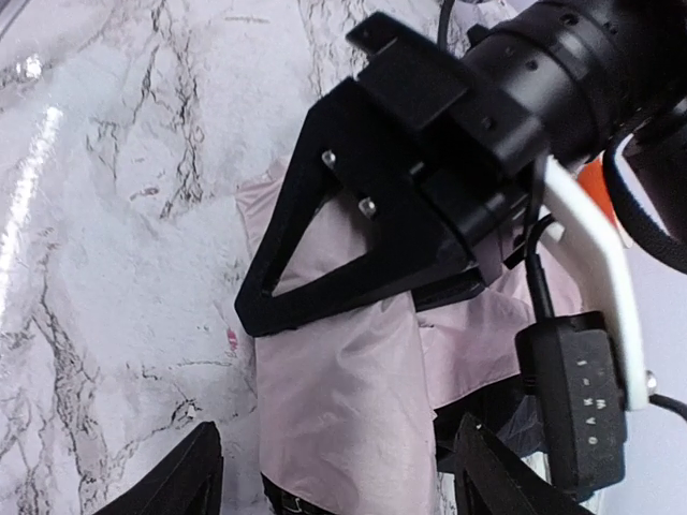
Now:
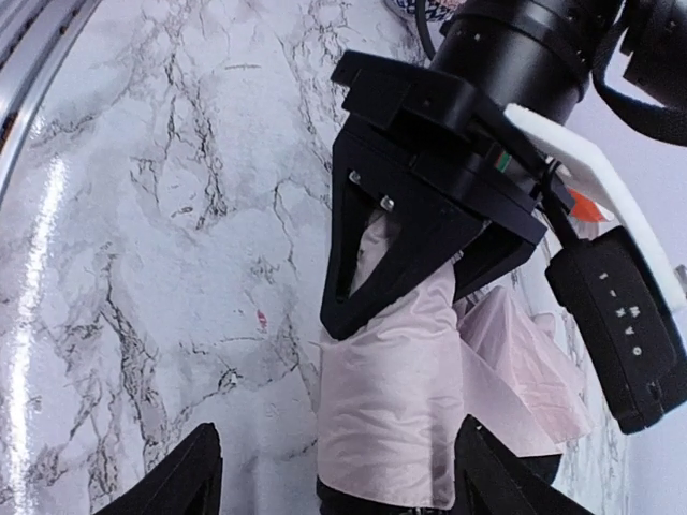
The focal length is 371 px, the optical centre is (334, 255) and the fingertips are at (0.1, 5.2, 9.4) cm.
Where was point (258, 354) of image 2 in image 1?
[223, 383]
